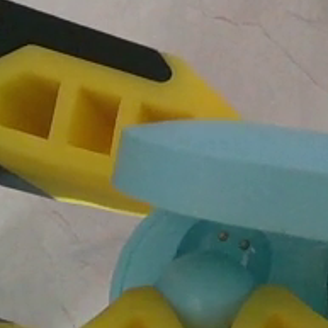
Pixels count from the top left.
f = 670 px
Taking depth into account, what's the distance between the spot at (x=259, y=10) and the held earbud @ (x=206, y=287)? Report lengths in millimetres. A rough figure will do.
Answer: 281
i need the depth for the held earbud @ (x=206, y=287)
Report lengths in millimetres. A rough figure will do.
Answer: 88
What's the range from the camera to the spot at (x=247, y=65)? Report lengths in millimetres. A rough figure will do.
Answer: 349
